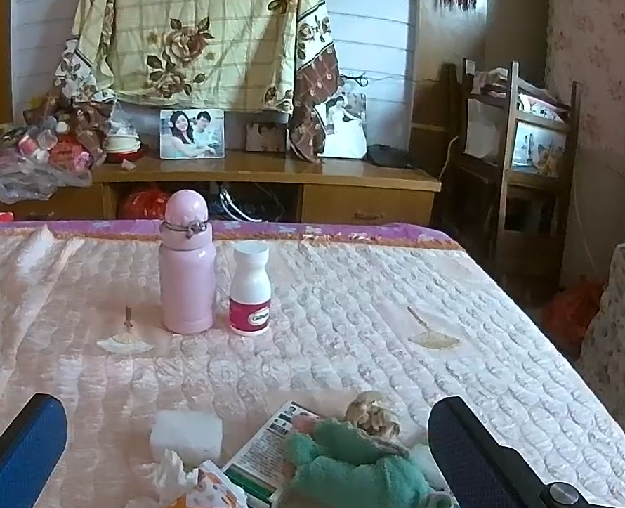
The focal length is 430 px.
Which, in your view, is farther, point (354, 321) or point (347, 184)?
point (347, 184)

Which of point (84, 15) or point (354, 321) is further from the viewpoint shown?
point (84, 15)

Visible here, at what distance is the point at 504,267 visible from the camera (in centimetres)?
154.7

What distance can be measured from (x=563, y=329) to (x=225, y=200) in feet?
4.337

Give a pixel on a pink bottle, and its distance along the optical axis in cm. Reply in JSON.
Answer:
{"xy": [189, 263], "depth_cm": 46.6}

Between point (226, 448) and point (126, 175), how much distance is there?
1.312 meters

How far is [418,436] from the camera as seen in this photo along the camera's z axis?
0.383 m

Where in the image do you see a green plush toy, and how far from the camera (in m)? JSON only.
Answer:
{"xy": [359, 467], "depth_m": 0.277}

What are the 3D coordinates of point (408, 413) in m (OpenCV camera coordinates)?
(0.102, 0.160, 0.415)

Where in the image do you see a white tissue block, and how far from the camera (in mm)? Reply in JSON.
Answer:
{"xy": [185, 433], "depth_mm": 322}

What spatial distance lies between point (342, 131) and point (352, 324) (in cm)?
138.3

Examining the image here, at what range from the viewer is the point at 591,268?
1.556 metres

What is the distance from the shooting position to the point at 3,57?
1392mm

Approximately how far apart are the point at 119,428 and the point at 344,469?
8.34 inches

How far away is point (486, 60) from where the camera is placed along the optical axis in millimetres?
1779

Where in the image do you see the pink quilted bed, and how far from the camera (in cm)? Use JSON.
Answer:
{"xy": [395, 316], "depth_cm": 59.2}

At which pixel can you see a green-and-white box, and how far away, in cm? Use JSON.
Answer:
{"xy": [272, 453], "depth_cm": 31.6}

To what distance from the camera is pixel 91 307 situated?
0.527 metres

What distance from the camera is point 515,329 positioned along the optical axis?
1.938 ft

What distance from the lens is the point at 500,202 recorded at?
149.0 centimetres

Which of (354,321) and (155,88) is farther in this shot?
(155,88)

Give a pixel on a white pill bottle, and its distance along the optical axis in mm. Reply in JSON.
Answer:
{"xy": [251, 289], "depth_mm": 493}

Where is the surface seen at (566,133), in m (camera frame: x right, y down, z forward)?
(1.039, -0.494, 1.488)
